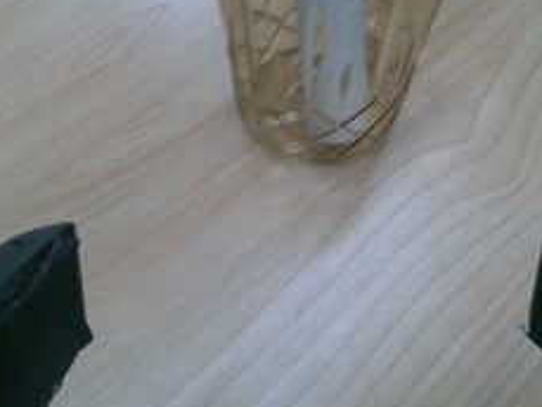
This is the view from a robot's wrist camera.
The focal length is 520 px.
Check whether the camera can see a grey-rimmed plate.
no
Checking: how far is the spot at pixel [453, 325] from my camera right now? Reply in plain English.
Roughly 18.4 cm from the viewpoint.
Which object, the spot at pixel [119, 225] or the white handle, has more distance to the camera? Reply in plain English.
The farther one is the spot at pixel [119, 225].
